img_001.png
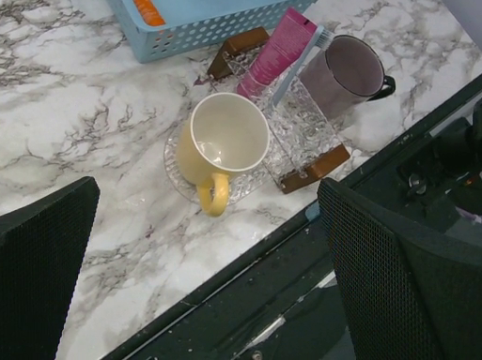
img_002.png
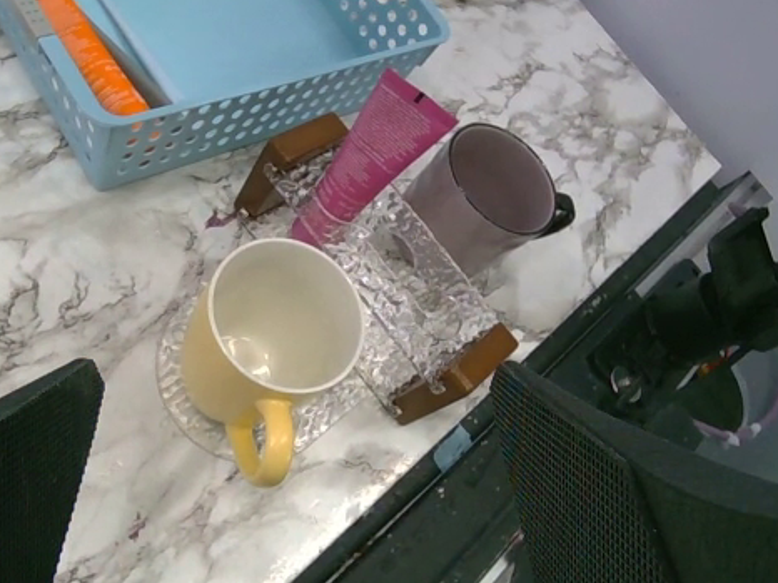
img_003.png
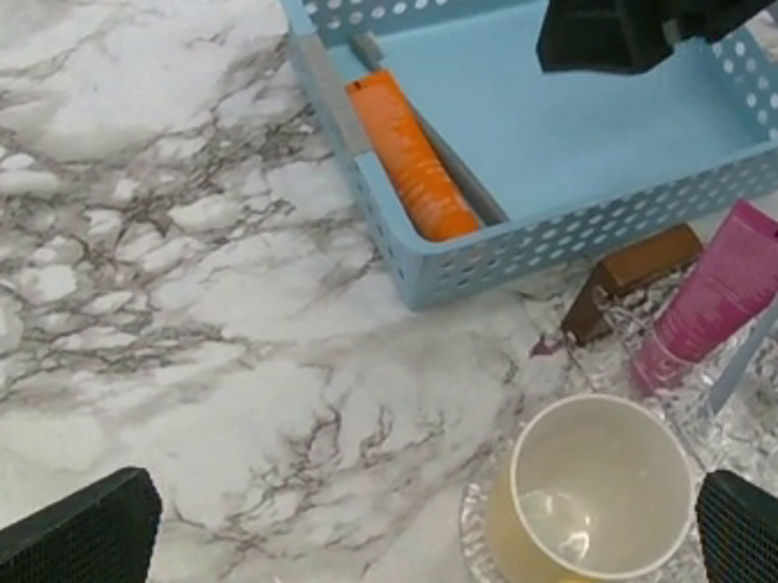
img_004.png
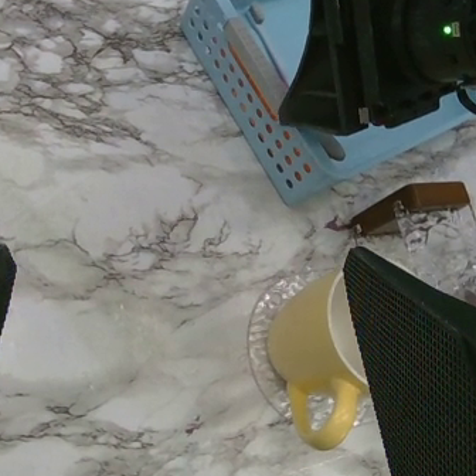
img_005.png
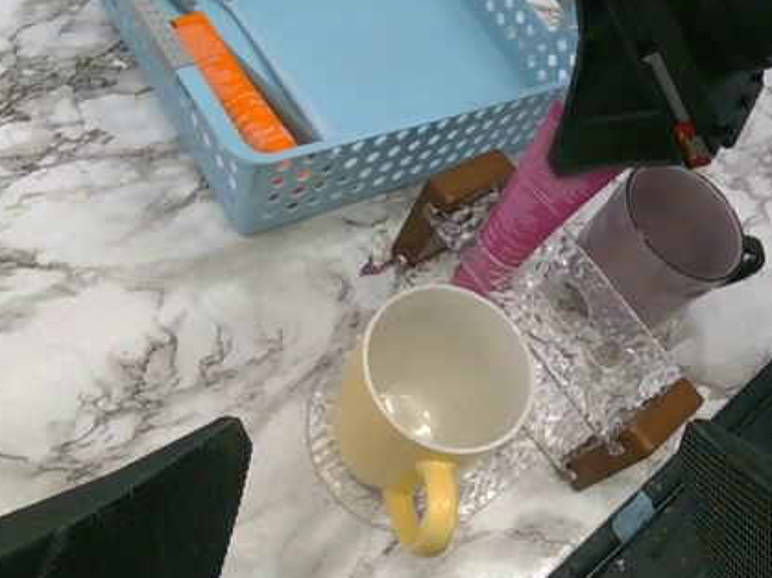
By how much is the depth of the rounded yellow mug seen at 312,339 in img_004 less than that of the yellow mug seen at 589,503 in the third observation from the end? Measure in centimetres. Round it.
14 centimeters.

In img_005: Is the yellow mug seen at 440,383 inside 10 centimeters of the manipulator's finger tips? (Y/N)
N.

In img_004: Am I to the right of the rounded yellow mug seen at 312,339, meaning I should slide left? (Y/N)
N.

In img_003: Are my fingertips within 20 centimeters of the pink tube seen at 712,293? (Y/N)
N.

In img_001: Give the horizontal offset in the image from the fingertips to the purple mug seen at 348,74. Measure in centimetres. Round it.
Right: 18 centimeters.

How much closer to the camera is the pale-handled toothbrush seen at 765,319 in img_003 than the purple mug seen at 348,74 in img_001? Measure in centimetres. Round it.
14 centimeters.

